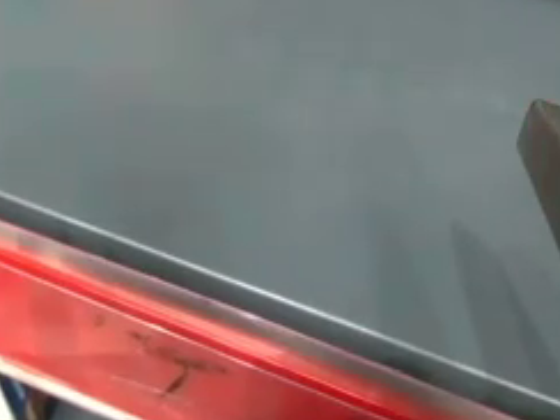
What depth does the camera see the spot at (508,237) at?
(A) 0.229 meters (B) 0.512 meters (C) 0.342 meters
A
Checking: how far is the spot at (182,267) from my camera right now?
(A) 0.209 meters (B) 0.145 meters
A
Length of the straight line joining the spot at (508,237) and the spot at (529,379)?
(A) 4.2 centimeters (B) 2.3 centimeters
A
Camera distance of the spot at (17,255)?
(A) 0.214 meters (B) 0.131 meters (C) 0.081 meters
A
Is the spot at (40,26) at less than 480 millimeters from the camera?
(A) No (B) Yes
B
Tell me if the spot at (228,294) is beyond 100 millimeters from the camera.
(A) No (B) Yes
B
